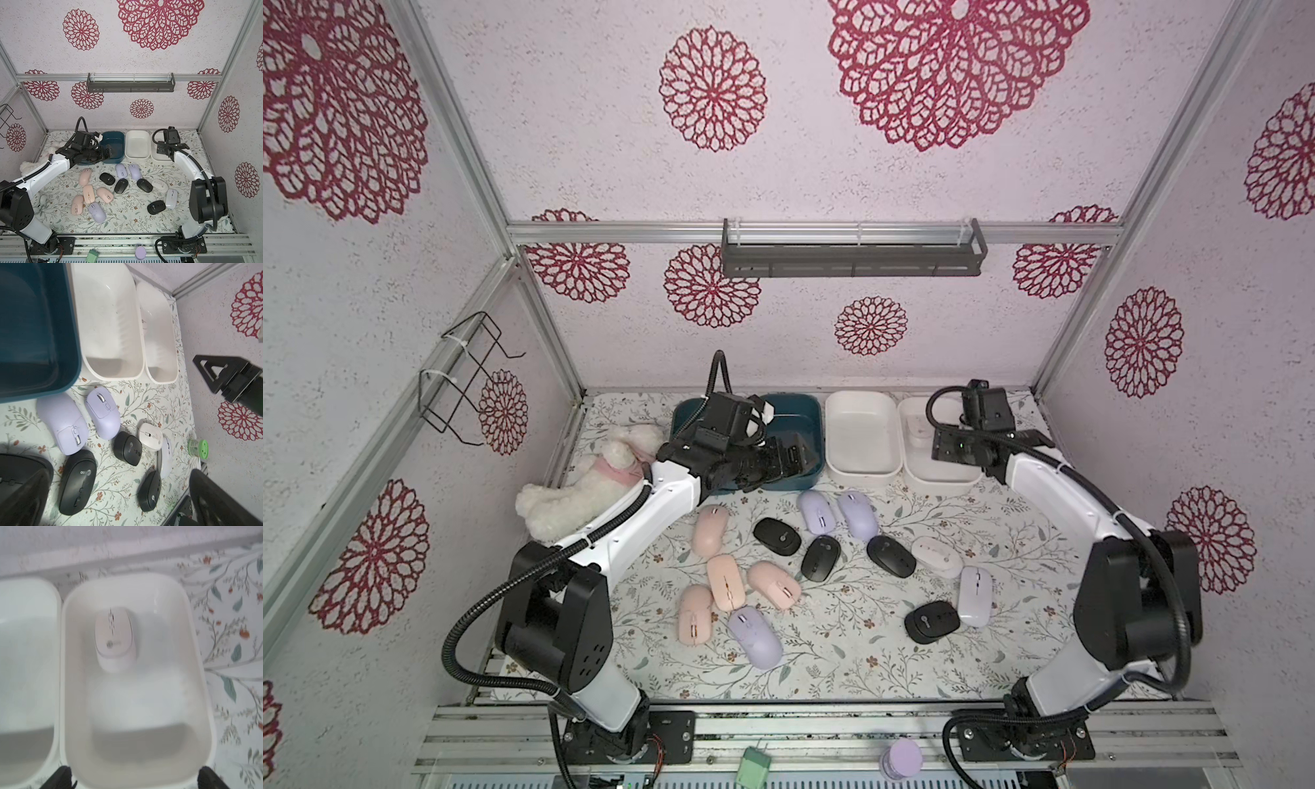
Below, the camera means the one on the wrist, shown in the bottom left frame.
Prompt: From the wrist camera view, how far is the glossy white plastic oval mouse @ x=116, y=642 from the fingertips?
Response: The fingertips are 18.5cm from the glossy white plastic oval mouse @ x=116, y=642.

